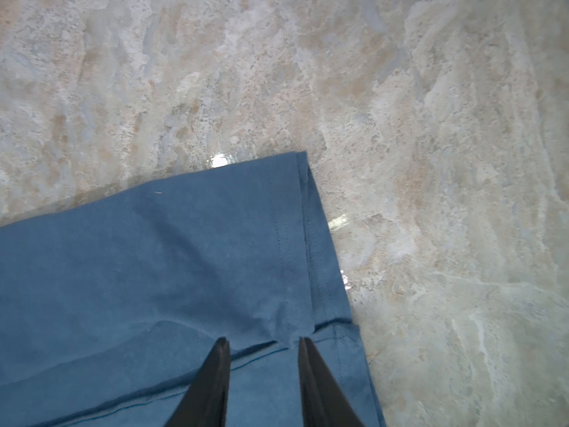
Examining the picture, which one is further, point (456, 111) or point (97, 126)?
point (456, 111)

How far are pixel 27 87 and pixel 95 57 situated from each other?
0.156 feet

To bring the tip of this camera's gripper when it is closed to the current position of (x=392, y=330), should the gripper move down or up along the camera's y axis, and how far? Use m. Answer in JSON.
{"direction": "down", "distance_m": 0.032}

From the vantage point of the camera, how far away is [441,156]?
0.566 ft

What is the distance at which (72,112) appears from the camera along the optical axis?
0.14 metres

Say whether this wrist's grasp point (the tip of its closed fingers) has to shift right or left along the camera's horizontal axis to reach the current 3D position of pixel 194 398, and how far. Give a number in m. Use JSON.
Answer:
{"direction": "left", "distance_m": 0.018}

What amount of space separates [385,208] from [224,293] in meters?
0.13

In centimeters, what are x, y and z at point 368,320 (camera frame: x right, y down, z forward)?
(6.2, 7.6, 18.5)

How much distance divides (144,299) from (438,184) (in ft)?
0.73

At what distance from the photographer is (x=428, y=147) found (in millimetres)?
171

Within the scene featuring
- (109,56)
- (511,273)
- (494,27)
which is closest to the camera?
(109,56)

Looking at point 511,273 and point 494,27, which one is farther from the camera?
point 511,273

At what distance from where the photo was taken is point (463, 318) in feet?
0.63

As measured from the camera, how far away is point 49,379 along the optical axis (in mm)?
166

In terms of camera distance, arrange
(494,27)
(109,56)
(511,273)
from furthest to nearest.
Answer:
1. (511,273)
2. (494,27)
3. (109,56)

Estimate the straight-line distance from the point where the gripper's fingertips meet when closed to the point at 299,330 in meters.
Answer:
0.09

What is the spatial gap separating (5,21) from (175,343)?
0.730 feet

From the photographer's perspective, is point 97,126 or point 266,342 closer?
point 97,126

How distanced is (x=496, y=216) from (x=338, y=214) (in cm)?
11.5

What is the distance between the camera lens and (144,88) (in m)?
0.15

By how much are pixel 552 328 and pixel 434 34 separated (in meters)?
0.22

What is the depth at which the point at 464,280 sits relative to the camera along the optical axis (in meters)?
0.19

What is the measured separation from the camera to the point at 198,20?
14.6 centimetres

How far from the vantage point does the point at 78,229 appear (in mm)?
154

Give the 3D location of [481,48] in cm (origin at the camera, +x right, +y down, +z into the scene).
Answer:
(12.8, -10.0, 16.5)

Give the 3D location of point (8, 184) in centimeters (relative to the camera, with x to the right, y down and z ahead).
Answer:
(-18.4, -1.8, 14.7)

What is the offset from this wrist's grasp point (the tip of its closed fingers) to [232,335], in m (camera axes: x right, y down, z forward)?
(-0.033, 0.033, 0.079)
